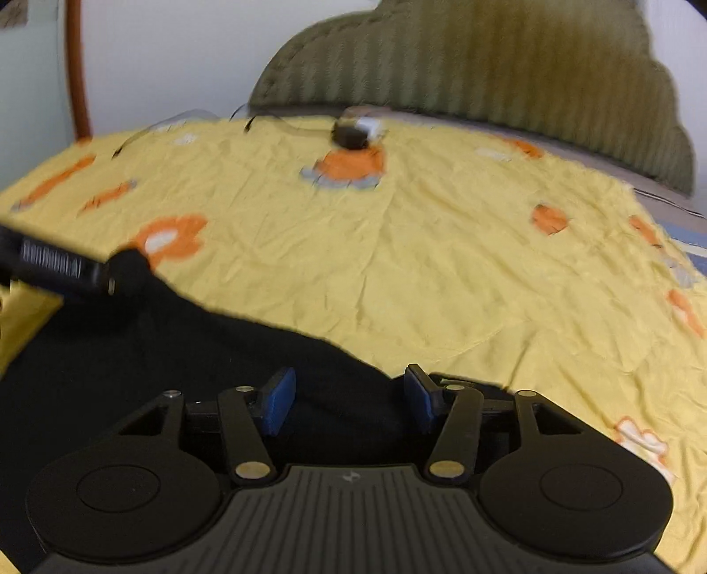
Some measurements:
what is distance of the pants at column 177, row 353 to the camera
About 15.4 cm.
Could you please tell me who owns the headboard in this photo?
I'm sorry, but I can't tell who owns the headboard from a photo.
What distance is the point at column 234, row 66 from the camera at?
About 84.1 cm.
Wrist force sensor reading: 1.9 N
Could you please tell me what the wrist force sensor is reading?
The wrist force sensor is reading 1.9 N.
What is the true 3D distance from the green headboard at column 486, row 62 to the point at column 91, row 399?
About 121.4 cm.
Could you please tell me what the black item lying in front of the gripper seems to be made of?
Soft fabric
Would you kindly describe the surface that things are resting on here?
They are resting on a bed covered with a yellow sheet with orange flowers.
